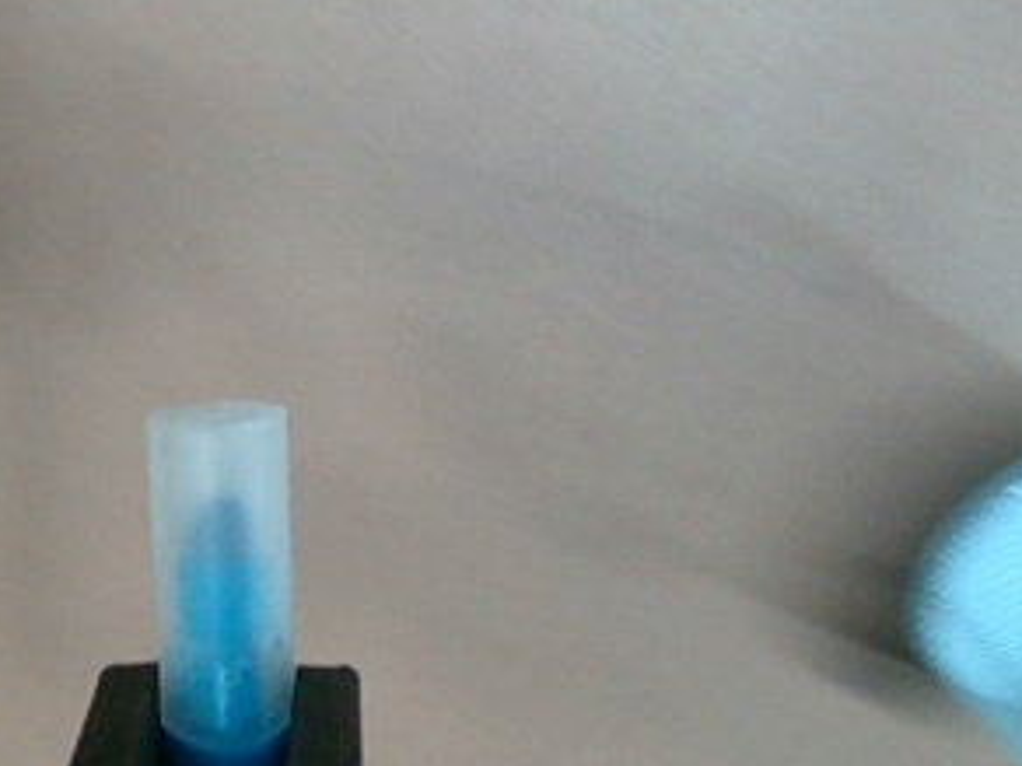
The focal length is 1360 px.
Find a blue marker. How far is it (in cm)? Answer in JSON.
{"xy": [218, 452], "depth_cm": 14.0}
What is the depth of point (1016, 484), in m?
0.322
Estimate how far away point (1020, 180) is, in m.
0.289
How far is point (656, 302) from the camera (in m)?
0.285
